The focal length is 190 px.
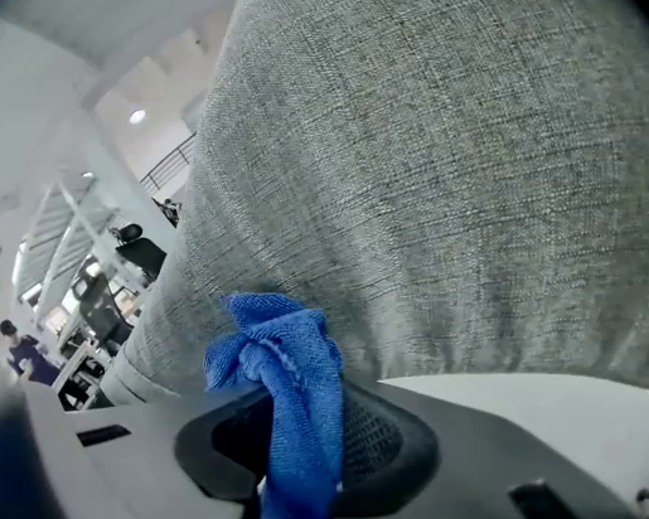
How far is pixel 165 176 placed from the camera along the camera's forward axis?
19.114ft

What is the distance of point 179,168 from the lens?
5964 millimetres

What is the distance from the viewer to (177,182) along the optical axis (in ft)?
19.882

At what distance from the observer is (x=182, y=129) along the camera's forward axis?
5.554 metres

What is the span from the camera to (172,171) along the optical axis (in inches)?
231.37

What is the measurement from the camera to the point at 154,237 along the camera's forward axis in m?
1.459
